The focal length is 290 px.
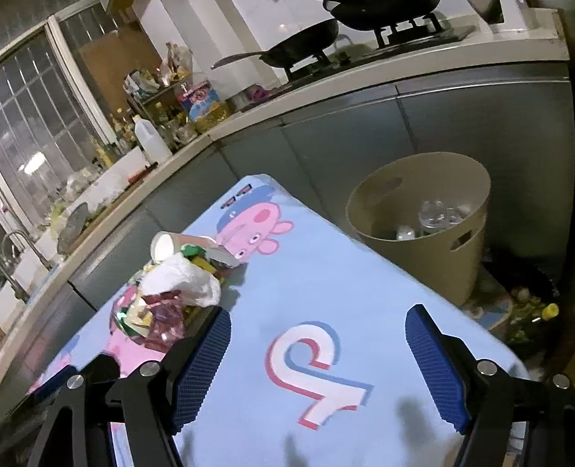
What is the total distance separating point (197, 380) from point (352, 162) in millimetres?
705

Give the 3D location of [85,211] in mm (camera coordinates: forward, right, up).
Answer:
(1018, -896, 102)

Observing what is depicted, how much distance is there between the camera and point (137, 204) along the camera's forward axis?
890 millimetres

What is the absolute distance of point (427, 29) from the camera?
0.549 m

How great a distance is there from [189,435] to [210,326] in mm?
220

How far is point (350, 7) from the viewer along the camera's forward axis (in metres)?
0.484

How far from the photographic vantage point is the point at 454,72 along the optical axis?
0.389m

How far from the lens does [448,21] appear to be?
630 millimetres

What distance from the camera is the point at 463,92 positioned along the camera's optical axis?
40.6 centimetres

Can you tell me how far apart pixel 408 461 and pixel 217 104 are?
1378mm

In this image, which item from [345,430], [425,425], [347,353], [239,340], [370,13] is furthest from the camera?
[370,13]

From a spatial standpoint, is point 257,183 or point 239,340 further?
point 257,183

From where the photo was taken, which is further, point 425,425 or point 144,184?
point 144,184

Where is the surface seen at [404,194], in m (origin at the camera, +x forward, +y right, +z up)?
(0.463, 0.202, 0.068)

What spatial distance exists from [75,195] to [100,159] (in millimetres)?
246

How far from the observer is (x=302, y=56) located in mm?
797

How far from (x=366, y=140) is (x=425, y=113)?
176 millimetres

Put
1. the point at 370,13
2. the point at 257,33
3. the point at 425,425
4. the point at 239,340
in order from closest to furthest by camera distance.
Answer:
the point at 425,425 → the point at 239,340 → the point at 370,13 → the point at 257,33

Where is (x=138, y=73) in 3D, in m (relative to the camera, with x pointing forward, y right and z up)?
(1.095, -0.753, 0.779)

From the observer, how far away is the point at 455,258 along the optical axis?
0.313 m

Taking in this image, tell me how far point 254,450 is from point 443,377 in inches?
7.66

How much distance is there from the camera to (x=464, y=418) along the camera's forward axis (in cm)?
5.4
